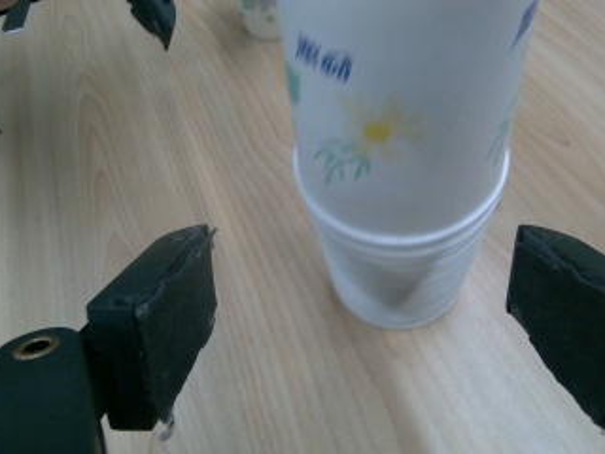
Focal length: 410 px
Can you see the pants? No
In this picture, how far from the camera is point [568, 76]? In this image, the depth of point [568, 76] is roughly 26.8 centimeters.
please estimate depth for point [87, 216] Point [87, 216] is at a depth of 28.9 centimeters.
